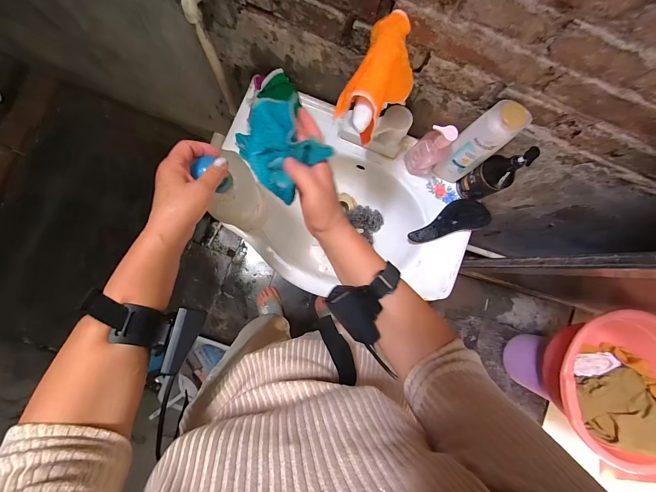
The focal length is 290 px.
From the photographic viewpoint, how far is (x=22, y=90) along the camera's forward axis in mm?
1353

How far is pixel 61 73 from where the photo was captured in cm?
134.9

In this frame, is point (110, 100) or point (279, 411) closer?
point (279, 411)

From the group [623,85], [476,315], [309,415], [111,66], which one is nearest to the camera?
[309,415]

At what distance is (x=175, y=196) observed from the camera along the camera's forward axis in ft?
1.017

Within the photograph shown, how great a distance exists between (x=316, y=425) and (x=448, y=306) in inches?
49.95

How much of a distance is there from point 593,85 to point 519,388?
1.428 meters

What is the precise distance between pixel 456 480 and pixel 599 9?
492 mm

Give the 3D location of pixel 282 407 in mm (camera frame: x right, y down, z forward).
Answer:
(-42, 148, 269)

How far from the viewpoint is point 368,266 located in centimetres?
33.3

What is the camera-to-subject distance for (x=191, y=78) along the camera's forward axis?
2.845 feet

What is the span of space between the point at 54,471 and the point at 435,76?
656 millimetres

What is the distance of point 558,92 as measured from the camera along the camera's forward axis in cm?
44.8

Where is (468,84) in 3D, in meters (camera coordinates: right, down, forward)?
(0.237, -0.274, 0.495)

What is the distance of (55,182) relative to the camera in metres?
1.432

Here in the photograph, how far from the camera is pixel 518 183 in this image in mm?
720

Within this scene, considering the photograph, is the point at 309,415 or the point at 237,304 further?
the point at 237,304

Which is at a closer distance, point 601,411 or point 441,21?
point 441,21

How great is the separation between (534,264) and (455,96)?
0.502 meters

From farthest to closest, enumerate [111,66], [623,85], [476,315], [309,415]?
[476,315]
[111,66]
[623,85]
[309,415]

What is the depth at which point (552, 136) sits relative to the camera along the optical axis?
0.531m

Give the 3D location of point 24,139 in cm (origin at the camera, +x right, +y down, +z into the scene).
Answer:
(-139.1, -49.0, 134.3)

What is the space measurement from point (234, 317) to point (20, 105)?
1402 mm
